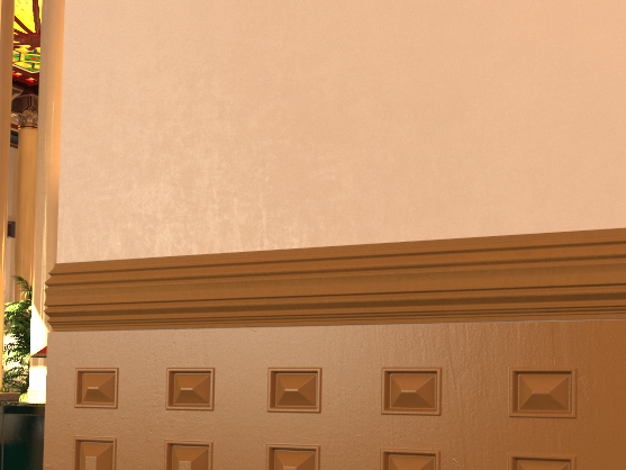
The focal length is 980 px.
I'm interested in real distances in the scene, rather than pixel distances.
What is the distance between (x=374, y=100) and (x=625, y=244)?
73cm

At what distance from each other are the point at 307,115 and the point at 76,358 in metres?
0.95

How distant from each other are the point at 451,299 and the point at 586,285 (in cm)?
31

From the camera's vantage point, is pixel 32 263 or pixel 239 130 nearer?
pixel 239 130

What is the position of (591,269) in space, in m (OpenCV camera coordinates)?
(0.62, 0.08, 2.17)

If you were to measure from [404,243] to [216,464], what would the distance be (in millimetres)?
763

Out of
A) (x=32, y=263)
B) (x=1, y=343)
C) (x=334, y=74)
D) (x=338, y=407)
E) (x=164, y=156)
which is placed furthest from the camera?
(x=32, y=263)

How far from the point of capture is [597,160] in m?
2.23

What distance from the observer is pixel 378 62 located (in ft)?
8.24

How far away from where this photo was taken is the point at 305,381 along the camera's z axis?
8.04 feet

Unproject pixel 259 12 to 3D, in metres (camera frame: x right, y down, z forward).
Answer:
(-0.15, -0.59, 2.69)

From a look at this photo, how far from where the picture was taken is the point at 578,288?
218cm

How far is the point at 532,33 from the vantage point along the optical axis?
7.68 feet

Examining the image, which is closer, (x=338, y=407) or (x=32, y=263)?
(x=338, y=407)

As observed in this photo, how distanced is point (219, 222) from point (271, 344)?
0.38 m

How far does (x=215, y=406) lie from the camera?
256 centimetres

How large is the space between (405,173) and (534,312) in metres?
0.48

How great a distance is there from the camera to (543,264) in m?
2.22

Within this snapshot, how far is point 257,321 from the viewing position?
255cm

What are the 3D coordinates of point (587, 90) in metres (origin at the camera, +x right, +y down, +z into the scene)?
(0.62, -0.32, 2.26)

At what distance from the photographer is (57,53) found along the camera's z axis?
9464mm

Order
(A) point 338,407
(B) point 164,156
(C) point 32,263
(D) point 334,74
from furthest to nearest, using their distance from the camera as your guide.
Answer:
(C) point 32,263
(B) point 164,156
(D) point 334,74
(A) point 338,407

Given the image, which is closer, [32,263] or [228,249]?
[228,249]
